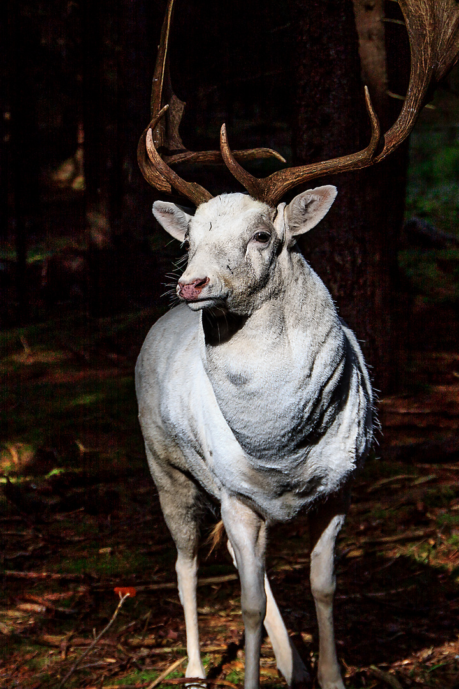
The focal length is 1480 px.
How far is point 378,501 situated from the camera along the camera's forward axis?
12.7 metres

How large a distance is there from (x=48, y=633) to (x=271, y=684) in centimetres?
203

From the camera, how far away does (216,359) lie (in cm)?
674

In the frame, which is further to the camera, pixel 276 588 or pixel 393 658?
pixel 276 588

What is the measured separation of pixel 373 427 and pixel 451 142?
3181cm

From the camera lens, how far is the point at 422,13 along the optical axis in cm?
727

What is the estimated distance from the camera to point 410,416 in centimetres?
1524

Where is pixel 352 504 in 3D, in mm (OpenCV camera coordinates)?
(1044, 1359, 12570)

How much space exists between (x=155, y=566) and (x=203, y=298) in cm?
579

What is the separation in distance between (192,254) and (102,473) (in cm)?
884

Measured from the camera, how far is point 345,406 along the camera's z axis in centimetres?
711

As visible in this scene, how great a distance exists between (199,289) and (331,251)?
757cm

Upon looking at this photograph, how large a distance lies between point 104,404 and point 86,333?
4.13 meters

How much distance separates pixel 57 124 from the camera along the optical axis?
1187 inches

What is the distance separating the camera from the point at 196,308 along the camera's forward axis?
20.4ft

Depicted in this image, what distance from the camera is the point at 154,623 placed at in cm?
998

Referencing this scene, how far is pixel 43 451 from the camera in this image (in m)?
16.1

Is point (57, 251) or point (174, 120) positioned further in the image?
point (57, 251)

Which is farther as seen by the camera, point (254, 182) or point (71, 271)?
point (71, 271)

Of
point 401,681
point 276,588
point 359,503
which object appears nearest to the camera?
point 401,681

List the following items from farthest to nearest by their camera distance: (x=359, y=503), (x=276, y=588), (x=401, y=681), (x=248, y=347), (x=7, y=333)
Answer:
(x=7, y=333)
(x=359, y=503)
(x=276, y=588)
(x=401, y=681)
(x=248, y=347)

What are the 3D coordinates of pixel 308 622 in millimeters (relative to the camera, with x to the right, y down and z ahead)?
(518, 1830, 9719)

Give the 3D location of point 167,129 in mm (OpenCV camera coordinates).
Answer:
(-363, -1252, 8625)
